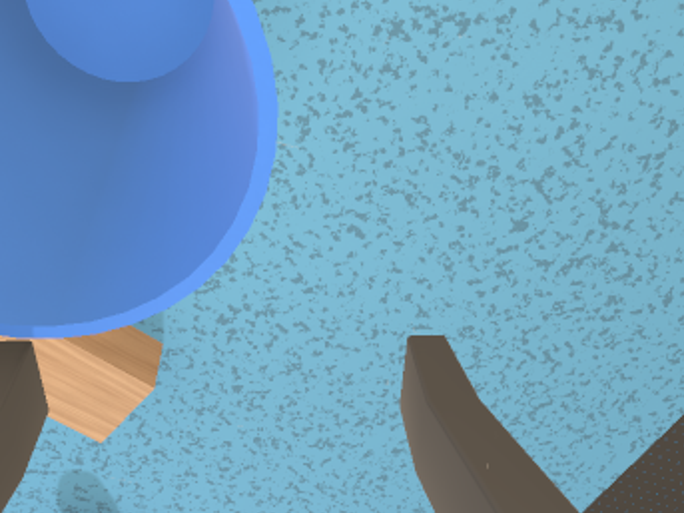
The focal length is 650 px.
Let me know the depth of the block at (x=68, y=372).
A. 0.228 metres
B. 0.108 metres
A
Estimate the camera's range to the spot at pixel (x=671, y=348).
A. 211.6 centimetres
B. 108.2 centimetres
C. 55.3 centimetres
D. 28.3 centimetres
D
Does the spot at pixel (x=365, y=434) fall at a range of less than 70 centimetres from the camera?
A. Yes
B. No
A
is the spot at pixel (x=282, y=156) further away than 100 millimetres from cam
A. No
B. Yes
B
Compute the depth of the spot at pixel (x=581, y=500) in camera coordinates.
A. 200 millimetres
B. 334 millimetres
B
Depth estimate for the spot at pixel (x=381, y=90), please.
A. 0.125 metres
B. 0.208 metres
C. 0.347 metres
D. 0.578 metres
B
